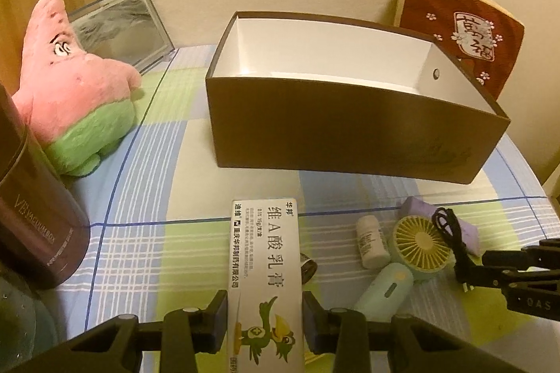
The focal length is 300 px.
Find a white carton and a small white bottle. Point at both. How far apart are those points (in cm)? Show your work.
White carton: pixel (265, 345), depth ≈ 12.6 cm
Small white bottle: pixel (375, 255), depth ≈ 25.3 cm
Offset in the image plane ≈ 10.3 cm
Depth offset = 25.3 - 12.6 = 12.7 cm
Distance = sqrt(offset in the image plane^2 + depth offset^2) = sqrt(10.3^2 + 12.7^2) = 16.4 cm
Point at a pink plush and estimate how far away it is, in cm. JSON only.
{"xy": [65, 83], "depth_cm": 23.8}
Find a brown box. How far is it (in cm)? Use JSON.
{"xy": [305, 91], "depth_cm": 24.5}
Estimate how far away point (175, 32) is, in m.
0.510
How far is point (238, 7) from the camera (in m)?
0.483
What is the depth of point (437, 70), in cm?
38.0
